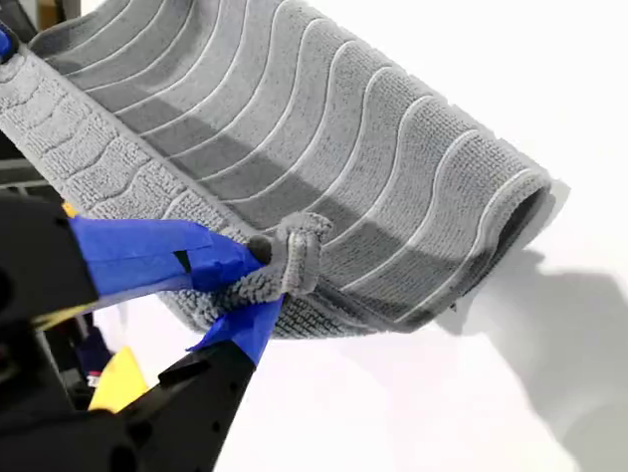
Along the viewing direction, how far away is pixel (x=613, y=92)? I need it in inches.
6
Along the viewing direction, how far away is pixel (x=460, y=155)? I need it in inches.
7
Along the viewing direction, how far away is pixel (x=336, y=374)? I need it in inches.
11
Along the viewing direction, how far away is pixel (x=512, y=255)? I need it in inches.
8
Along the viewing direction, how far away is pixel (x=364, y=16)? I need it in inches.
9
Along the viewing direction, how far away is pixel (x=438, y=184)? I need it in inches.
8
